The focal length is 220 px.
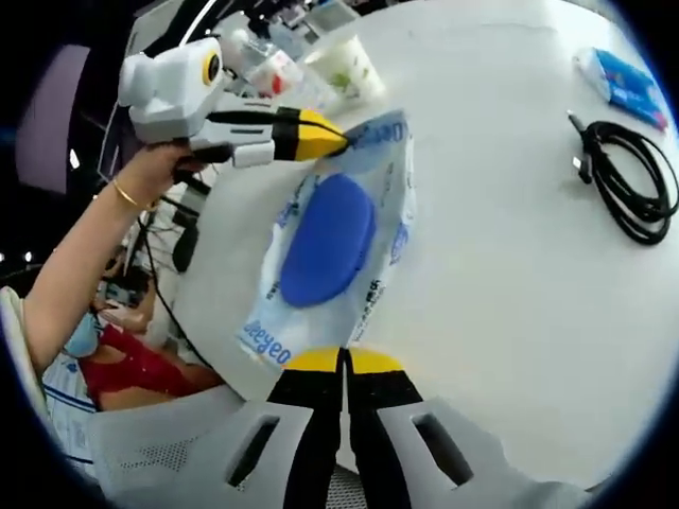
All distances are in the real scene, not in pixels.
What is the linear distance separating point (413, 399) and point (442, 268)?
0.078 meters

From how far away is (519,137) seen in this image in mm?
110

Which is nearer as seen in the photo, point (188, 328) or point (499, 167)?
point (499, 167)

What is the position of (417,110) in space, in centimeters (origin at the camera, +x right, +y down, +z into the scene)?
(6.8, -13.0, 17.3)

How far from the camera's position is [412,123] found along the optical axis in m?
0.170

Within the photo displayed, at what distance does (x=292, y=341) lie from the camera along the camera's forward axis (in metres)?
0.144

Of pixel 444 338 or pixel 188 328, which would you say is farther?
pixel 188 328

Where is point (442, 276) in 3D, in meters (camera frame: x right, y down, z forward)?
(0.055, 0.014, 0.117)

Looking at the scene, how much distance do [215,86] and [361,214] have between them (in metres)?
0.155

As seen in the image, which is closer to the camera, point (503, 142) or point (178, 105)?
point (178, 105)

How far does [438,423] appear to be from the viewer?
0.047 m

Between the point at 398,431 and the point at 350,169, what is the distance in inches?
6.86

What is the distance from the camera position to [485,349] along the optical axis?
0.090 meters

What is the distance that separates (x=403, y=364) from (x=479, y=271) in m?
0.065

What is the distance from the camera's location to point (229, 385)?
0.606 feet

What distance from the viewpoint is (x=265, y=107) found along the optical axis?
0.516 ft

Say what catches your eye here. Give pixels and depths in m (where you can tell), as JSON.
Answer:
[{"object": "blue-and-white plastic bag", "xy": [329, 238], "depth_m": 0.158}, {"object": "coiled black cable", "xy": [631, 179]}, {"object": "white table", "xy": [510, 298], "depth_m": 0.091}, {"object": "paper cup", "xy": [344, 65], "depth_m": 0.173}, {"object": "small blue packet", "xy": [626, 85]}]

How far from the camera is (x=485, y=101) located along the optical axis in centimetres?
13.4
